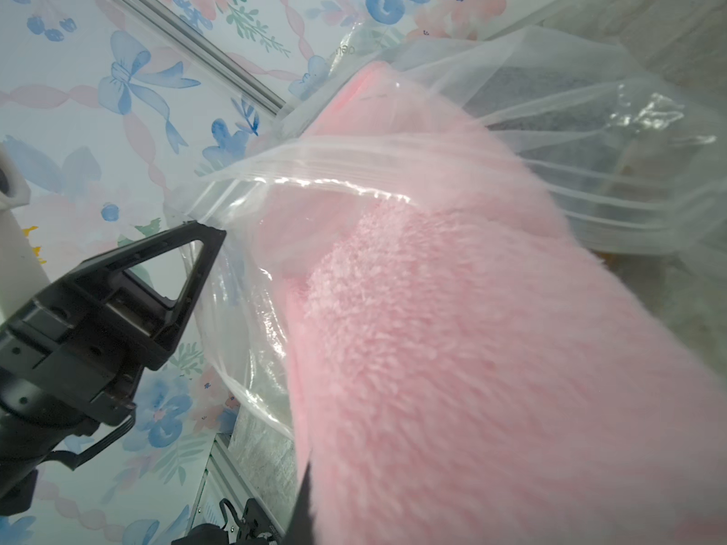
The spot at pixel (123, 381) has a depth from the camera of 16.0 cm.
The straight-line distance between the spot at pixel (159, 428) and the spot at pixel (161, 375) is 10.1 cm.
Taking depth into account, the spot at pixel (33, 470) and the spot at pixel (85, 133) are 55.3 cm apart.
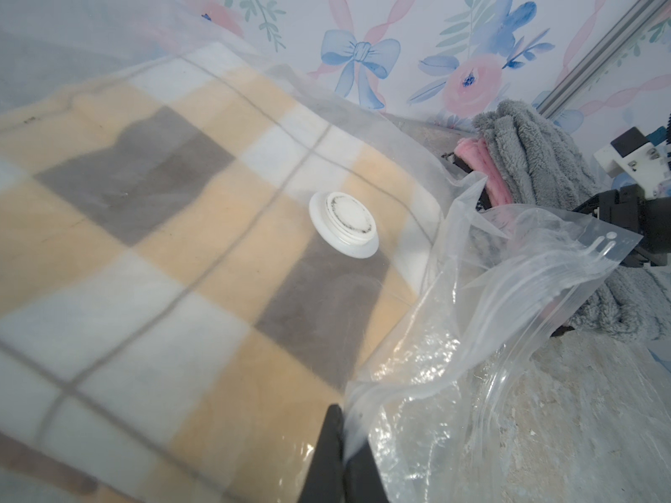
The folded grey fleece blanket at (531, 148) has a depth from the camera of 42.2 cm.
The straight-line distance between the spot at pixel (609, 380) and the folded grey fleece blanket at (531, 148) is 35.6 cm.
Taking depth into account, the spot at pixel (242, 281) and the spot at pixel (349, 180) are 12.2 cm apart.
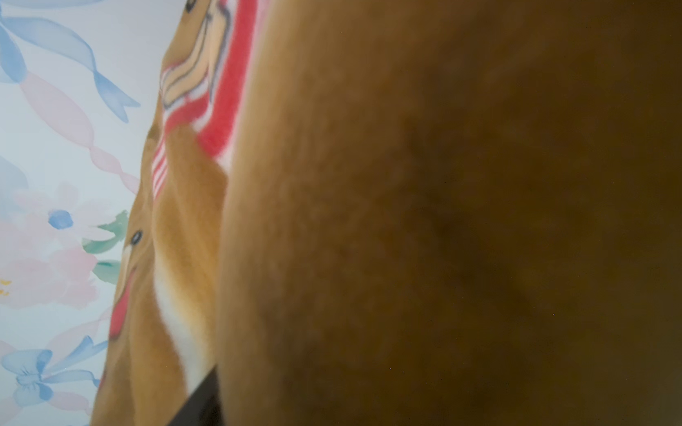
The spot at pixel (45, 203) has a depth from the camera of 36.1 cm.
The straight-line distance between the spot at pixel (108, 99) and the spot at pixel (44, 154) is 10.4 cm.
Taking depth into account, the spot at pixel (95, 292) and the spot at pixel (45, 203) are 16.8 cm apart.
